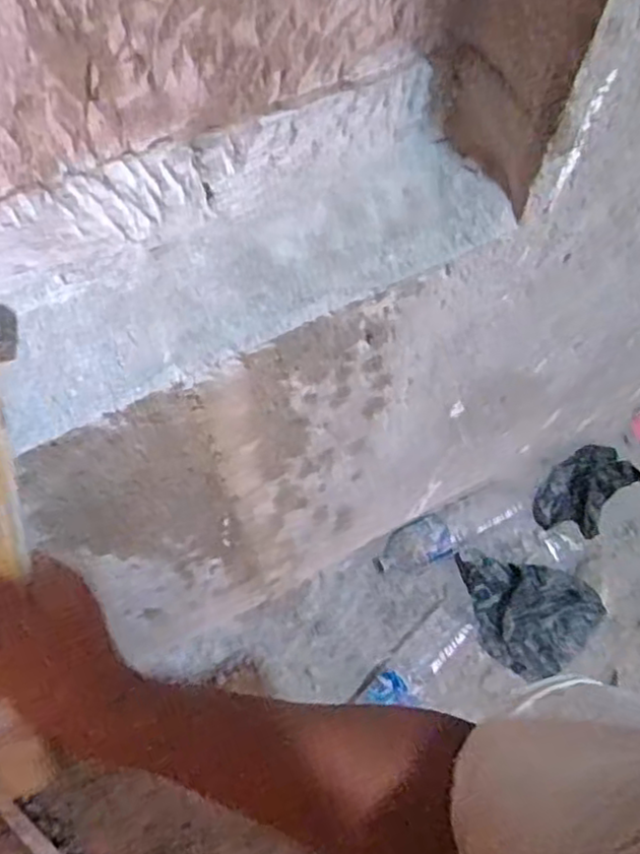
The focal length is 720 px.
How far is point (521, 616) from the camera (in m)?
1.332
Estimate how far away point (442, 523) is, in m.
1.355
